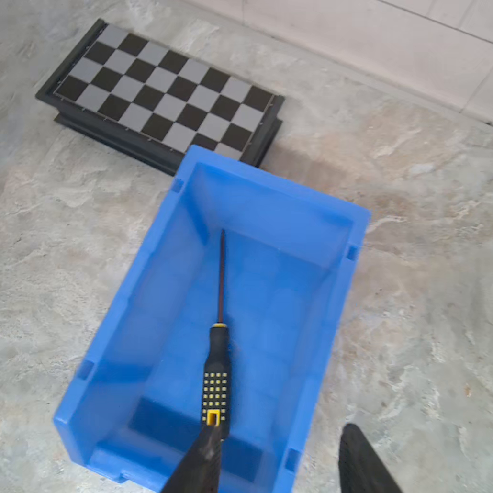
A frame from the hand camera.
What planar nudge makes the fingers point straight at the black-and-grey chessboard seen at (142, 97), in centimeters? 16.7 cm left, 6.5 cm up
I need the approach-axis distance from the fingertips to the black-and-grey chessboard seen at (142, 97). In centimeters, please. 34.9 cm
For the next grasp on the screwdriver seen at (215, 394), shift left or shift right? left
